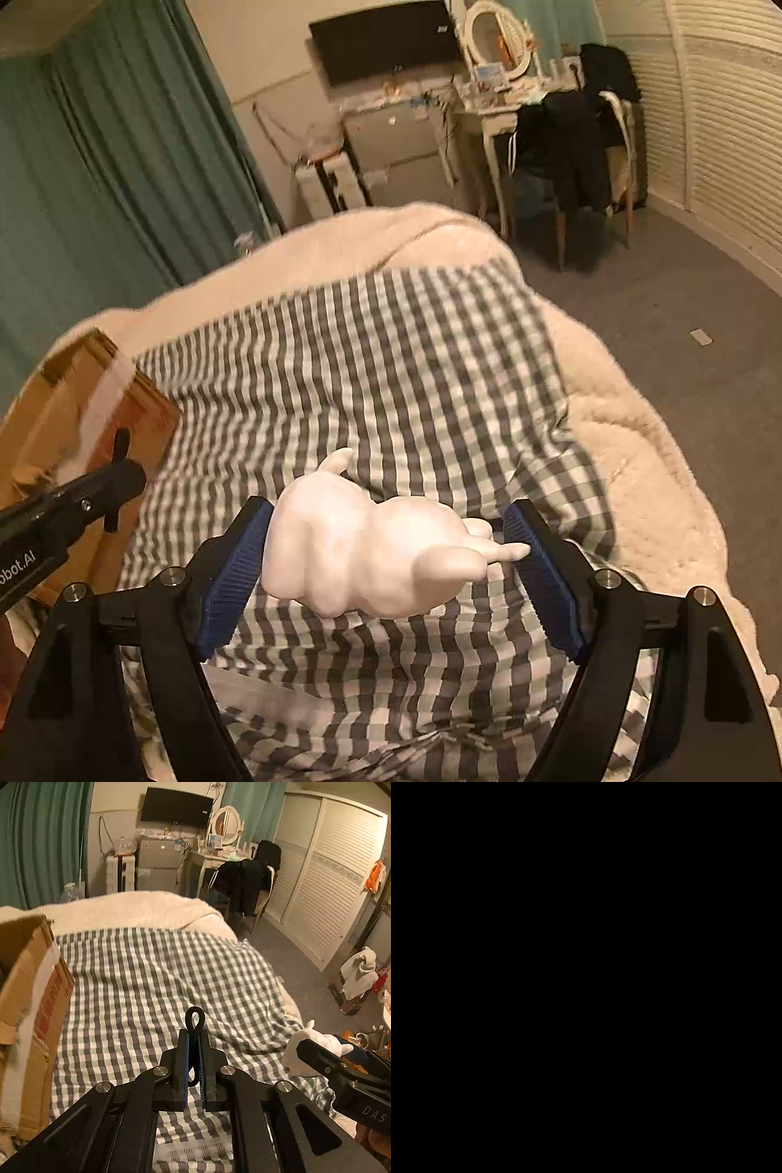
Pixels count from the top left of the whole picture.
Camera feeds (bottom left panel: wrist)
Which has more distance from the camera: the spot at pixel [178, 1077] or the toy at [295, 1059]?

the toy at [295, 1059]

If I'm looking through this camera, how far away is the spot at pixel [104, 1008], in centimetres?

27.6 centimetres

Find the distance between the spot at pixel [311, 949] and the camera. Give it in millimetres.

1811 millimetres

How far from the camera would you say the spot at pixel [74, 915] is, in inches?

16.8 inches

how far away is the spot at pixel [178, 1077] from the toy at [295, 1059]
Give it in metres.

0.129 metres

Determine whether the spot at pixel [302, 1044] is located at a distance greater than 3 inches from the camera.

yes

